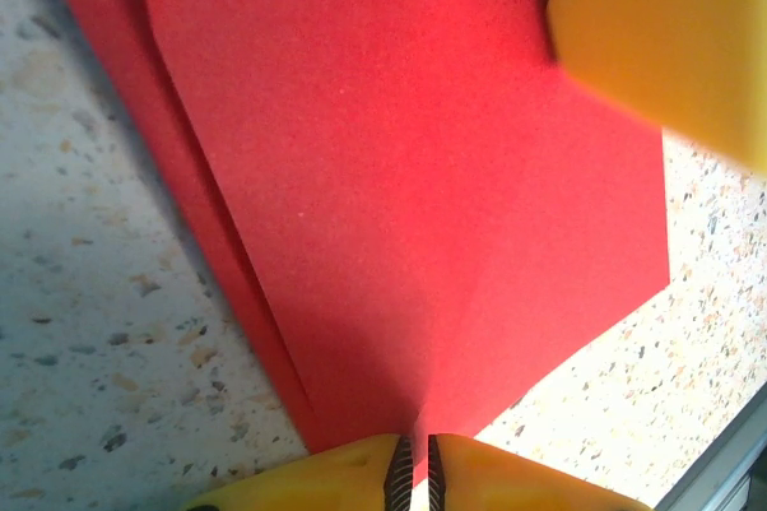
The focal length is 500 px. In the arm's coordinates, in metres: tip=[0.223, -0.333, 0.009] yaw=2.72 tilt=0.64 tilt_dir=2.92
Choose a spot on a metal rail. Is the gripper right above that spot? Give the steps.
Metal rail: pixel (734, 460)
Spot straight below the gripper: (411, 454)
Offset right in the picture ≈ 0.186 m
Offset up in the picture ≈ -0.096 m
Picture right, in the arm's axes = (cos(yaw), sin(yaw)) = (cos(2.72), sin(2.72)) = (-0.912, 0.409)
Picture up, in the arm's axes = (-sin(yaw), cos(yaw)) = (-0.409, -0.912)
Move = offset right × picture right + offset up × picture up = 0.186 × (-0.912, 0.409) + (-0.096) × (-0.409, -0.912) = (-0.130, 0.164) m
New position = tip + move = (0.223, -0.333) + (-0.130, 0.164) = (0.093, -0.169) m
Length of the move = √((-0.130)² + 0.164²) = 0.209 m
Lined up (within 0.02 m)? 0.209 ≥ 0.02, so no
